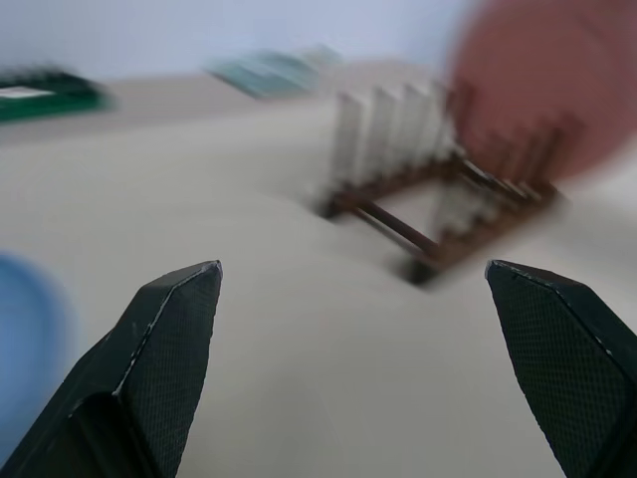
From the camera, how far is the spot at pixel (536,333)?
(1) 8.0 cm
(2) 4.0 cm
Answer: 1
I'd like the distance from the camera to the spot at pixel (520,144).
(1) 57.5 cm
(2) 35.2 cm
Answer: 2
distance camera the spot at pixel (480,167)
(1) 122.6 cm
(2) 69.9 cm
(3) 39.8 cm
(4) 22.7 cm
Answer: 3
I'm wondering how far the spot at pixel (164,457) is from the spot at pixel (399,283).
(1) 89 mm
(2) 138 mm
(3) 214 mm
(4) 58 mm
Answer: 3
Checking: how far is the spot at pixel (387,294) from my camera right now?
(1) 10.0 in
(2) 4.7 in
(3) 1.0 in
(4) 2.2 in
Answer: 1
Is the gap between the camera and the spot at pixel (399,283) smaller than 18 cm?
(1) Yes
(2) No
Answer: 2
